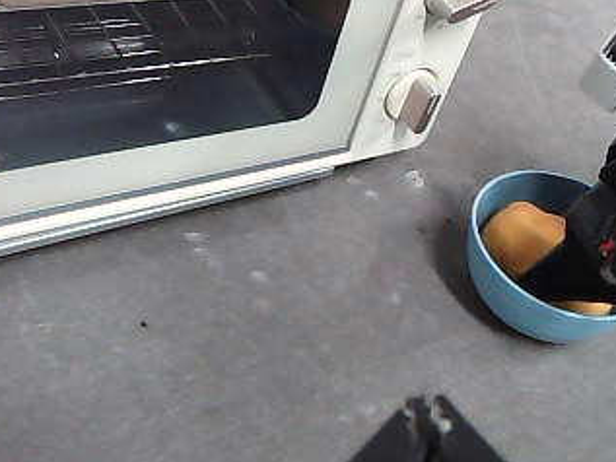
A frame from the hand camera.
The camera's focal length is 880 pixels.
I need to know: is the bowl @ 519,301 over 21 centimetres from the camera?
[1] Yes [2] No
1
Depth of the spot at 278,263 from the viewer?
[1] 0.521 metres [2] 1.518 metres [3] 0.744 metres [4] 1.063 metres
1
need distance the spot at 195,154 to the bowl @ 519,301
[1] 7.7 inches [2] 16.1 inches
1
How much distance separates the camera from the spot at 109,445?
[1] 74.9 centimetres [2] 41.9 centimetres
2
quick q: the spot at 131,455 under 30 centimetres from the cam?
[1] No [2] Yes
1
